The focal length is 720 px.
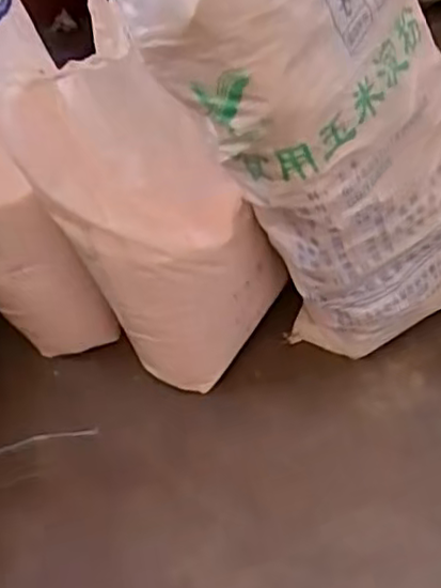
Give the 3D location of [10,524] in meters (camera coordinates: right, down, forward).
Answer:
(-0.377, 0.417, 1.334)

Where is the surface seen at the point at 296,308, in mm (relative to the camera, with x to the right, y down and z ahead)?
(150, 29, 1405)

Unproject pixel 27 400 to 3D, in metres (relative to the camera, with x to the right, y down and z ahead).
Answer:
(-0.358, 0.200, 1.387)

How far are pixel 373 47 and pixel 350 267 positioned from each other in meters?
0.352

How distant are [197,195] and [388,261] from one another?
0.333 m

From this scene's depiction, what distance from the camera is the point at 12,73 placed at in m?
1.048

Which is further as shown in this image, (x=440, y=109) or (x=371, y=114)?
(x=440, y=109)

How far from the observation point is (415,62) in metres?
1.031

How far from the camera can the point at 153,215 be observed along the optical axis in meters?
1.149

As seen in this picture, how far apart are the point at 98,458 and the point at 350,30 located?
2.896ft

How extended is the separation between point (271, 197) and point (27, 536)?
29.81 inches

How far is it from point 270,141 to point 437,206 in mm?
361

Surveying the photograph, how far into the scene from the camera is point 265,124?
936 mm

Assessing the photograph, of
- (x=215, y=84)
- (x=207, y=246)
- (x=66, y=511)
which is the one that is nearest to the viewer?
(x=215, y=84)

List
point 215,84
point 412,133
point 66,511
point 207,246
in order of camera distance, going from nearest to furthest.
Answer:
point 215,84 < point 412,133 < point 207,246 < point 66,511

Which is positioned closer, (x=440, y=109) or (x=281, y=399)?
(x=440, y=109)

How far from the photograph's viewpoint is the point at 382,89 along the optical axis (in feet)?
3.243

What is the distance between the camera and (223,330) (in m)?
1.300

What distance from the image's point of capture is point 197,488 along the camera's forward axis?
1279 millimetres

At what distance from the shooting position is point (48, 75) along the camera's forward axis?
1060 millimetres

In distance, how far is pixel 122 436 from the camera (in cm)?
137.8

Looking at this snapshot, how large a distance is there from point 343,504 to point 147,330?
1.506 feet

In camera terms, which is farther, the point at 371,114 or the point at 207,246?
the point at 207,246
